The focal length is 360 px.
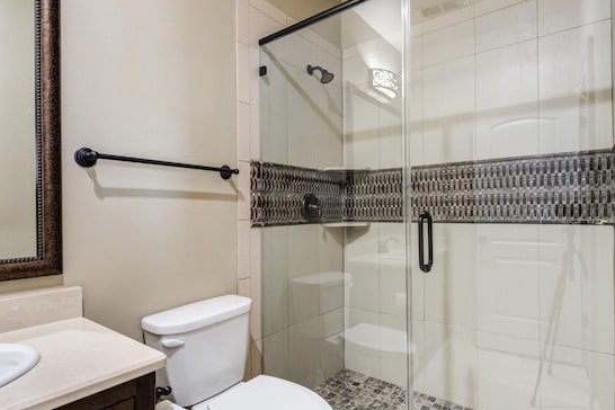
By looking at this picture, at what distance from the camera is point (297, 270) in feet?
6.68

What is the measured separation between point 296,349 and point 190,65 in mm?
1557

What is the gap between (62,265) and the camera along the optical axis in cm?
120

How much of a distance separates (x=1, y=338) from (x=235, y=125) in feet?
4.00

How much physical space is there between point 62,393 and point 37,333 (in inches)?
17.8

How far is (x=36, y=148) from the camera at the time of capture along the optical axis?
3.81 ft

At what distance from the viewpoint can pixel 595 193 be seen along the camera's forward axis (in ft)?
5.43

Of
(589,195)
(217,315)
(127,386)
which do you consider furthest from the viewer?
(589,195)

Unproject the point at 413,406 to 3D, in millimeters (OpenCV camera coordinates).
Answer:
(561, 1061, 1866)

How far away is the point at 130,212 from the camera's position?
54.7 inches

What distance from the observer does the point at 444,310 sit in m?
2.04

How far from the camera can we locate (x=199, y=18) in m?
1.65

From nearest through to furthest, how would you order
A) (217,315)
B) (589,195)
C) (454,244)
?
(217,315) → (589,195) → (454,244)

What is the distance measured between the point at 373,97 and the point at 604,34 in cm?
106

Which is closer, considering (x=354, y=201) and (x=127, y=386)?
(x=127, y=386)

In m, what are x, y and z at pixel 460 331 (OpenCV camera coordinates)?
(0.86, 0.72, 2.01)

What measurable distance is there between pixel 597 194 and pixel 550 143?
1.03 feet

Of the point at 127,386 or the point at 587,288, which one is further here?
the point at 587,288

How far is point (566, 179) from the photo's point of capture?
1732 millimetres

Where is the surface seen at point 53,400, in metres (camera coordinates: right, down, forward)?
(-0.51, 0.39, 0.71)

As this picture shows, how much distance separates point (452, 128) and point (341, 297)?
3.80ft

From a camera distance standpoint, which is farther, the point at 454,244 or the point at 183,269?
the point at 454,244

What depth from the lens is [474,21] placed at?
1.98 metres
